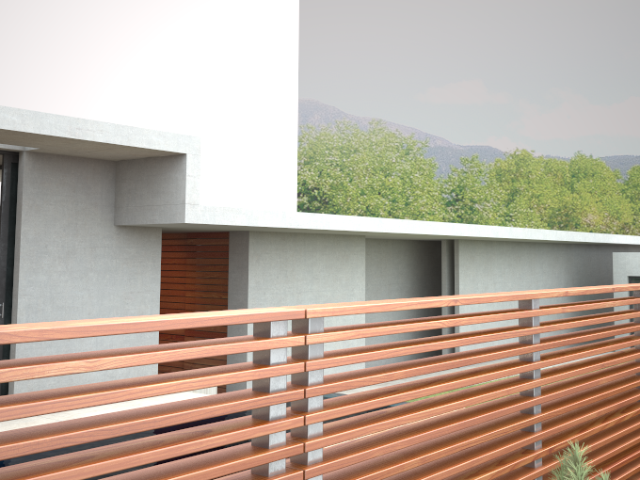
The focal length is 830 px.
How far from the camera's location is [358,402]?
9.85 ft

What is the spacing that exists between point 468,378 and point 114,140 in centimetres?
750

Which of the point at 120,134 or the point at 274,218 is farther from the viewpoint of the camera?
the point at 274,218

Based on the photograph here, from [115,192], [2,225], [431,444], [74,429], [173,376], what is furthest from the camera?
[115,192]

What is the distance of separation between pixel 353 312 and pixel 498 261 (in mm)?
18619

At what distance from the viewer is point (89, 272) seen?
38.3ft

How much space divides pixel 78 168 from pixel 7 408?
10.0 m

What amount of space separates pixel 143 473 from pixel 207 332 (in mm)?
12781

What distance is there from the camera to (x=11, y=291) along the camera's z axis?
434 inches

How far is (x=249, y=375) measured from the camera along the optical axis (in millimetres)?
2556

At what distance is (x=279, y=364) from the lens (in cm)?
269

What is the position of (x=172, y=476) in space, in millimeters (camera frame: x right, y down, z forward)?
(-400, 642, 2344)

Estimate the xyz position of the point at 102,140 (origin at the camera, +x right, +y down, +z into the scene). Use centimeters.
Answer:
(-261, -119, 1002)

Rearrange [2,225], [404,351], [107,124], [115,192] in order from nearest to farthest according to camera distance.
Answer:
[404,351]
[107,124]
[2,225]
[115,192]

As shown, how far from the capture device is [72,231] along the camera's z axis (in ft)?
37.6

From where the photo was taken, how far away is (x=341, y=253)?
16040 millimetres

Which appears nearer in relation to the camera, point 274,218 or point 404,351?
point 404,351

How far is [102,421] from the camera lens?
223 cm

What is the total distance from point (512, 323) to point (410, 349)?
19012 millimetres

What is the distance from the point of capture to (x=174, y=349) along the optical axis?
234cm

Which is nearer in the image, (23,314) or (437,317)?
(437,317)

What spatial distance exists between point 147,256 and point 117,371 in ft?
5.52

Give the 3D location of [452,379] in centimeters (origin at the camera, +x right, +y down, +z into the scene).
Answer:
(56, 59, 355)
